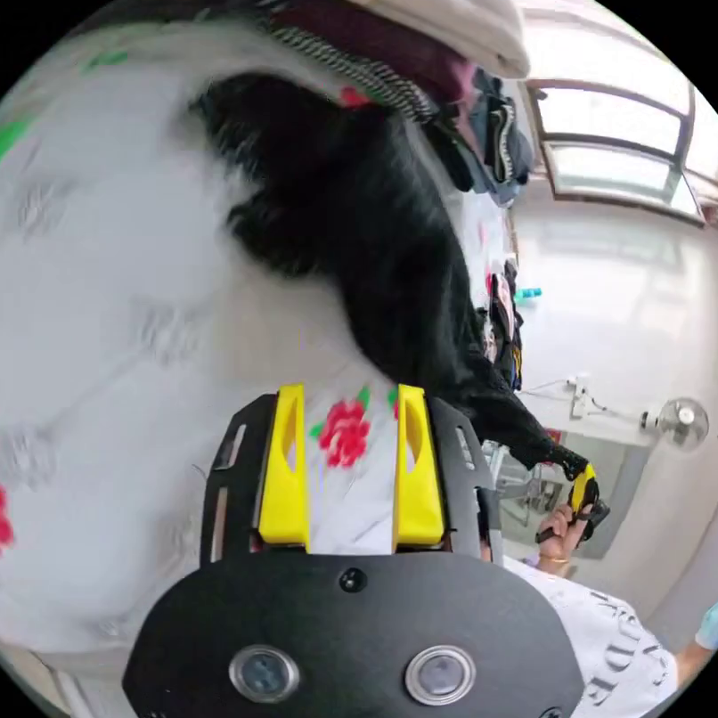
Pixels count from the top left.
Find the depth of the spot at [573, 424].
From where the picture was taken, the spot at [573, 424] is about 59.8 inches away.
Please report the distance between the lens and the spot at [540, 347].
The camera is separated from the spot at [540, 347] by 69.1 inches.
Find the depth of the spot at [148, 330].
From where the picture was taken, the spot at [148, 330] is about 4.8 inches away.
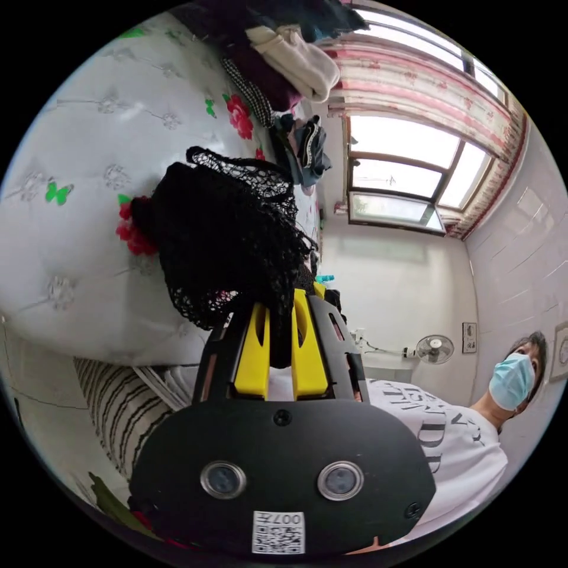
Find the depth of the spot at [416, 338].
From where the picture was taken, the spot at [416, 338] is about 68.3 inches away.
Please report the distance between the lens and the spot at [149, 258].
The camera is separated from the spot at [149, 258] by 7.3 inches.
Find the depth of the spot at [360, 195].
From where the picture was taken, the spot at [360, 195] is about 83.8 inches away.
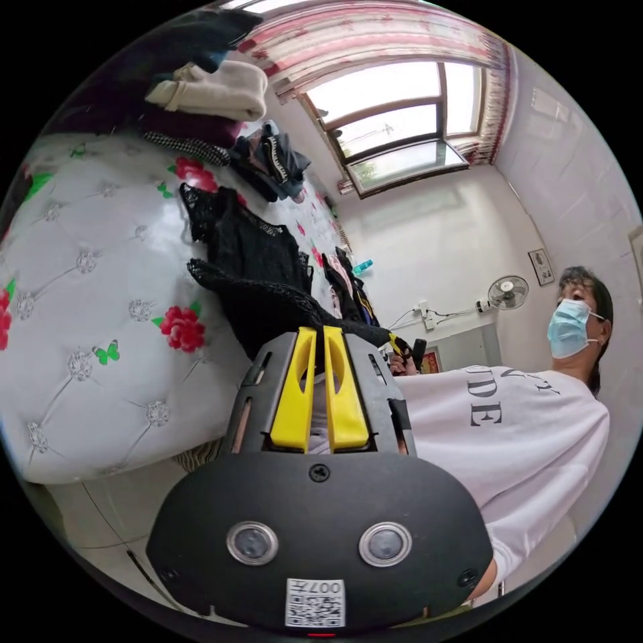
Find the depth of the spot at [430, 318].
From where the picture was taken, the spot at [430, 318] is about 74.3 inches away.
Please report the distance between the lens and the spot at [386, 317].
The camera is separated from the spot at [386, 317] by 83.5 inches.
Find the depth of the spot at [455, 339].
From where the picture was taken, the spot at [455, 339] is about 73.6 inches away.
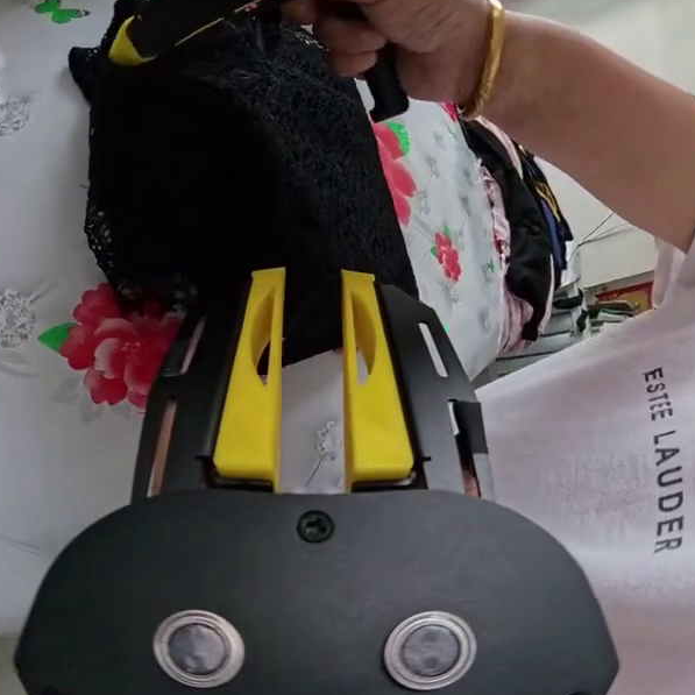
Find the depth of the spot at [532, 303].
From where the picture was taken, the spot at [532, 303] is about 27.3 inches away.
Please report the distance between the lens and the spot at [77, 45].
The camera is separated from the spot at [77, 45] by 5.1 inches.
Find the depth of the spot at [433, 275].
From where the picture was taken, the spot at [433, 275] is about 17.6 inches away.
